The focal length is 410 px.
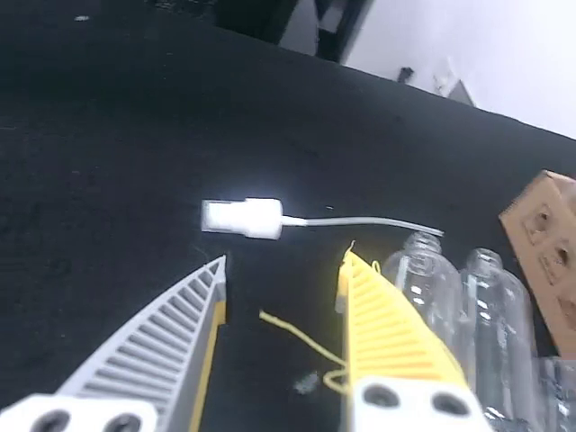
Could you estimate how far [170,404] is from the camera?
0.078m

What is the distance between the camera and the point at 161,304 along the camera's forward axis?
0.343 ft

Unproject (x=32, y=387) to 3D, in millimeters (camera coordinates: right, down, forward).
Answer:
(-96, 69, 161)

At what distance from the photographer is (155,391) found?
8.1cm

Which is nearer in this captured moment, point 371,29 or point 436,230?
point 436,230

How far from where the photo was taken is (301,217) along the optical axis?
0.261m

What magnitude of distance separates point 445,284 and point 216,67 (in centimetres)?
24.9

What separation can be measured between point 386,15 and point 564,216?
1778 mm

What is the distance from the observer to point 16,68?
0.275 m

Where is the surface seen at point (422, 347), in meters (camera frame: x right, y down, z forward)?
(0.033, 0.031, 0.092)

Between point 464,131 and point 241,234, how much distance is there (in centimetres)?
26.9

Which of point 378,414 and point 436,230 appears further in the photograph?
point 436,230

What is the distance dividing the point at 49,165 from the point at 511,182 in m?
0.356

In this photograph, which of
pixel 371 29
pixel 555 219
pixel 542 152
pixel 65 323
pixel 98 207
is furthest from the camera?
pixel 371 29

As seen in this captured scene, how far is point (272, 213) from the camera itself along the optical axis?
233mm

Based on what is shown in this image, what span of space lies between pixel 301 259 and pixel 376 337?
0.459ft

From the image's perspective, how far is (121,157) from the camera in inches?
9.83

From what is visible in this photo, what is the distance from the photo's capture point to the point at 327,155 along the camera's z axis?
1.015ft

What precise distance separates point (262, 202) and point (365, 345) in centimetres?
14.8

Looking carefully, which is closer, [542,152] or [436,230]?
[436,230]

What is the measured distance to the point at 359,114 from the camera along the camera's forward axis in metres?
0.359

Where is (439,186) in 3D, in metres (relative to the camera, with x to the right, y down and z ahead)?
(0.128, -0.019, 0.324)

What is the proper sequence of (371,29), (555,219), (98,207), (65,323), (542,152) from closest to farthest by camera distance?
(65,323), (98,207), (555,219), (542,152), (371,29)
